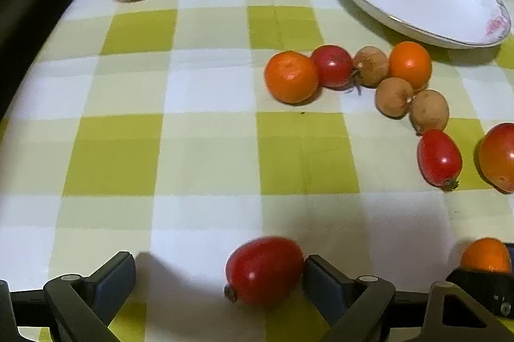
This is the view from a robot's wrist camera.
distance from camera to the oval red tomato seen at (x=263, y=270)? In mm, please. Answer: 134 mm
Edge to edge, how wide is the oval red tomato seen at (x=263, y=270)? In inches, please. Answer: 1.2 in
